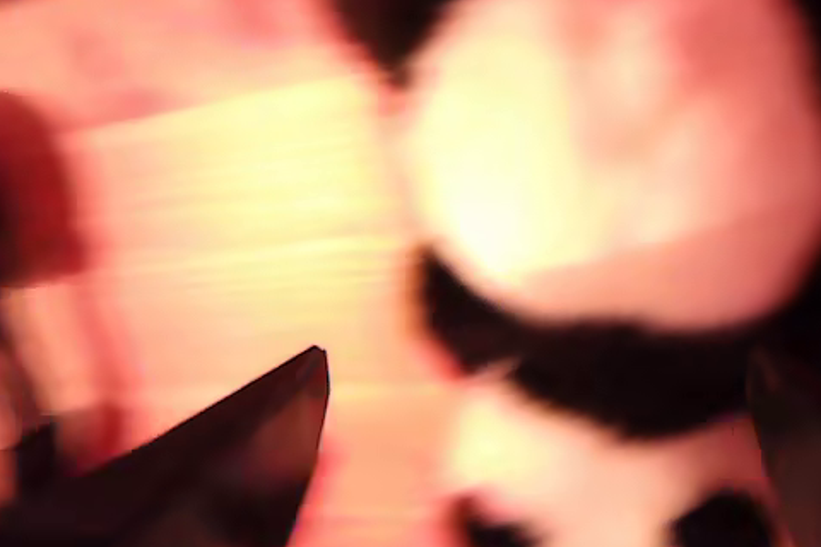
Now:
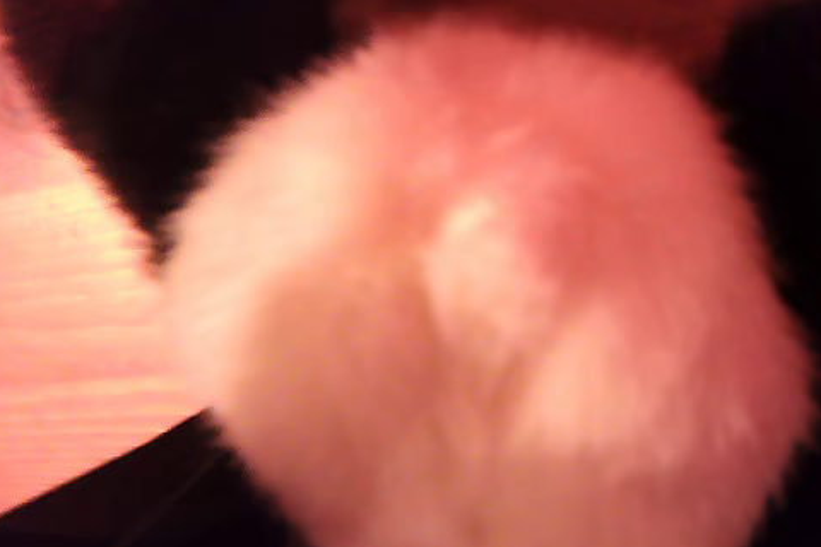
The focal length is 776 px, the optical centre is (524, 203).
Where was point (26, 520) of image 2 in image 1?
on the gripper
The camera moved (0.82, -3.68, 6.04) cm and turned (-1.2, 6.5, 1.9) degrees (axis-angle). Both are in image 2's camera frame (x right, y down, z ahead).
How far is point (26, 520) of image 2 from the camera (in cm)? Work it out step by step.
Same point in image 1: it moves with the camera, so can't triangulate
Depth ≈ 7.6 cm
